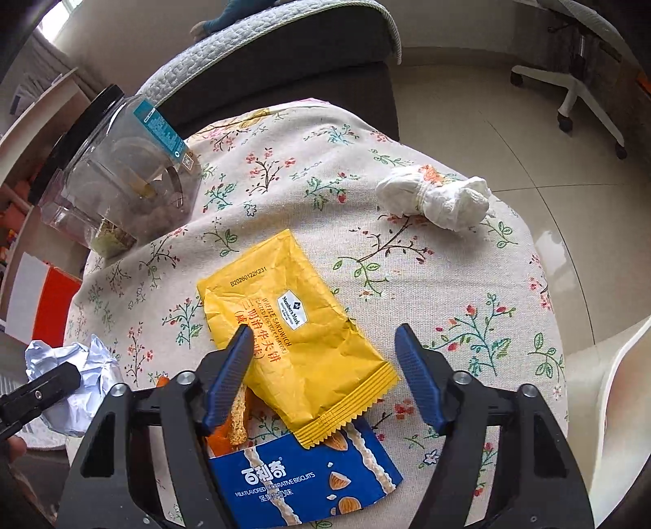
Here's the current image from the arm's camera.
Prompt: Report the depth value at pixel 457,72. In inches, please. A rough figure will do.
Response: It's about 27 in away.

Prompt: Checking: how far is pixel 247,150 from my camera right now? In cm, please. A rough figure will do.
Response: 22 cm or so.

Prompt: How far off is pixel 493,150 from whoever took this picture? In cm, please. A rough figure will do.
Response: Depth: 48 cm.

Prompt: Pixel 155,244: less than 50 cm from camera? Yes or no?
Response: yes

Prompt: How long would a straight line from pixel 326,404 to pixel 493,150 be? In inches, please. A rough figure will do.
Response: Around 26 in.

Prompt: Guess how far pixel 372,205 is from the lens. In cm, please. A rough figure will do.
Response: I'd estimate 17 cm.

